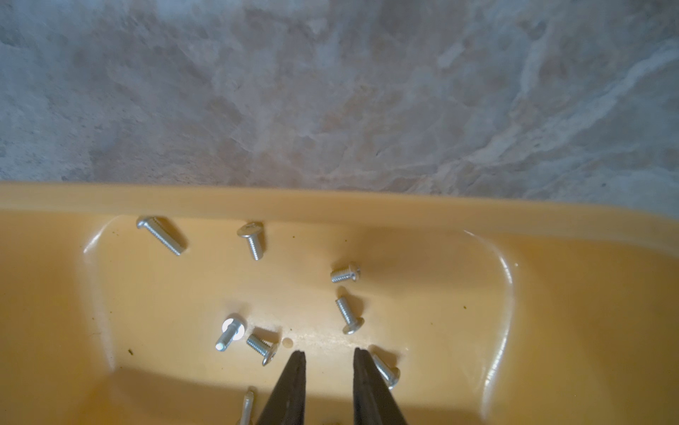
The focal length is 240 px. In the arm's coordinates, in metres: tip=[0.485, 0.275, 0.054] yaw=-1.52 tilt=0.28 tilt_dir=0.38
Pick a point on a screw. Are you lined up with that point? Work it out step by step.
Screw: pixel (354, 323)
Spot straight below the gripper: (336, 317)
Offset right in the picture ≈ 0.010 m
Offset up in the picture ≈ -0.004 m
Picture right, in the arm's axes = (cos(yaw), sin(yaw)) = (cos(-1.52), sin(-1.52)) = (0.051, -0.999)
Picture up, in the arm's axes = (-sin(yaw), cos(yaw)) = (0.999, 0.051)
Move = offset right · picture right + offset up · picture up = 0.010 · (0.051, -0.999) + (-0.004) · (0.999, 0.051) = (-0.003, -0.010) m
Goal = tip + move = (0.485, 0.275) + (-0.003, -0.010) = (0.482, 0.265) m
Length of the move = √((-0.003)² + (-0.010)²) = 0.010 m
Lined up (within 0.02 m)? 0.010 < 0.02, so yes
